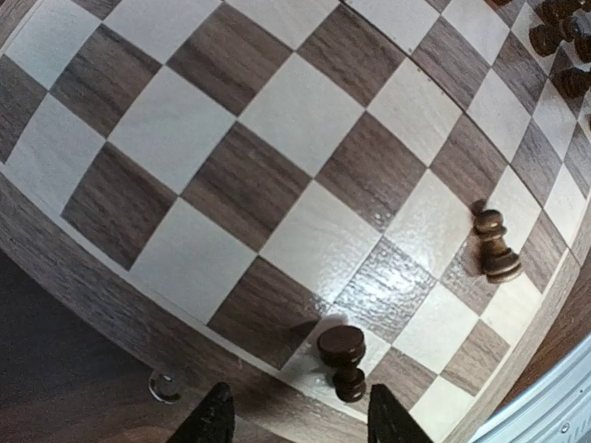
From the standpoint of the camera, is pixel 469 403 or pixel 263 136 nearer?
pixel 263 136

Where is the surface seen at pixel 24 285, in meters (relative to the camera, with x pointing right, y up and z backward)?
(-0.118, -0.027, -0.112)

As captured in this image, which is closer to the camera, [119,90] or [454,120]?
[119,90]

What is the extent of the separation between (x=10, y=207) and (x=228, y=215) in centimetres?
8.0

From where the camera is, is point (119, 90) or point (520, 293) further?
point (520, 293)

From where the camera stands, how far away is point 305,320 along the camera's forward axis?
110 mm

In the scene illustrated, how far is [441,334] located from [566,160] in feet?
0.352

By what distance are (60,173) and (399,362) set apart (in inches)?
5.48

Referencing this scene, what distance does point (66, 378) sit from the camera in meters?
0.118

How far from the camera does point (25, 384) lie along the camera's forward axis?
114mm

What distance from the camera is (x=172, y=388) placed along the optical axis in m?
0.111

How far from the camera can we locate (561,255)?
13.1 cm

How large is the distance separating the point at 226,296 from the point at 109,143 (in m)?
0.062

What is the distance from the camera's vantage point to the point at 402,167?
0.112 meters

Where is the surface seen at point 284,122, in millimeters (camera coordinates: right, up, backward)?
(-3, 31, -103)

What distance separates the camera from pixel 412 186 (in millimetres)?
113

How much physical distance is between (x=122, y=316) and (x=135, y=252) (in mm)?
23

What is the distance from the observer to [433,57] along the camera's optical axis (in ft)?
0.363

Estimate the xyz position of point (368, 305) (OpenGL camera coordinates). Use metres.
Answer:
(0.026, -0.029, -0.114)

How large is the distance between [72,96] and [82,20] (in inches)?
1.13

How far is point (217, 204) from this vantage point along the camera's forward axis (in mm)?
102
